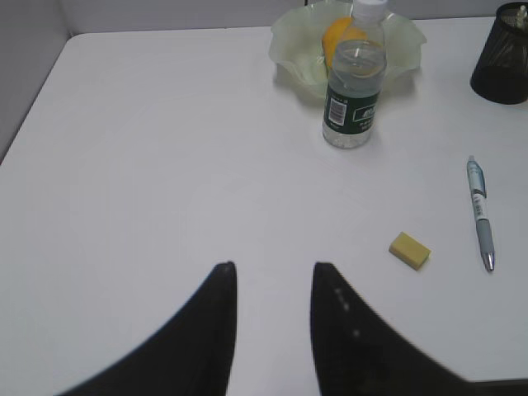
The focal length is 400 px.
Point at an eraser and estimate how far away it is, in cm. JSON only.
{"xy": [407, 249], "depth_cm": 38.7}
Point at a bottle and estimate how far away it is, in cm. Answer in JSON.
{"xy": [356, 73], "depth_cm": 41.7}
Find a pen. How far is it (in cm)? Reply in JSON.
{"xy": [475, 176], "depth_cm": 44.6}
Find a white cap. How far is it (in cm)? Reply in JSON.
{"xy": [364, 11], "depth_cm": 38.2}
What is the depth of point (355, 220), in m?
0.42
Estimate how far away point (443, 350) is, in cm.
33.6
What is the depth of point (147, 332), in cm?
35.3
